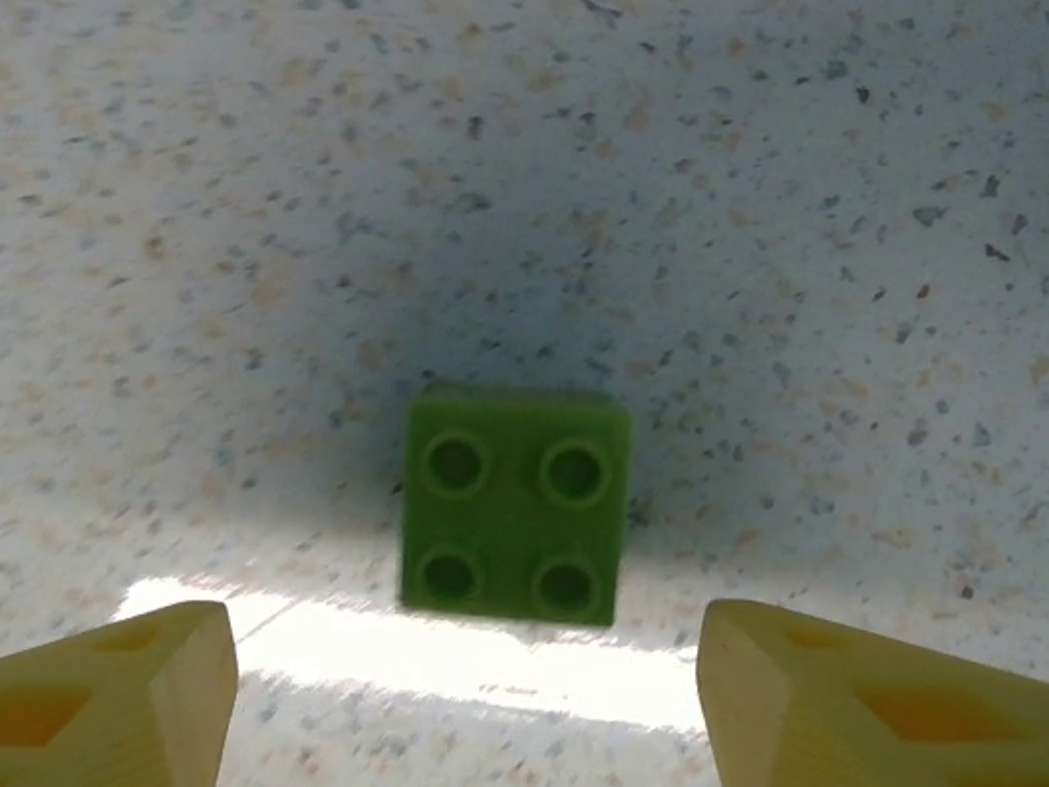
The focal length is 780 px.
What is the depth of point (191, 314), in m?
0.13
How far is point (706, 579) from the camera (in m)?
0.13
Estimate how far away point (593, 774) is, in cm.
13.3
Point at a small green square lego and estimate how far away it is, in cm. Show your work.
Location: (517, 501)
Edges: (404, 494), (624, 513)
Size in pixels = sqrt((624 - 404)^2 + (513 - 494)^2) = 221 px
Actual size: about 3.1 cm
Depth = focal length * actual size / size in pixels = 780 * 3.1 / 221 = 10.9 cm
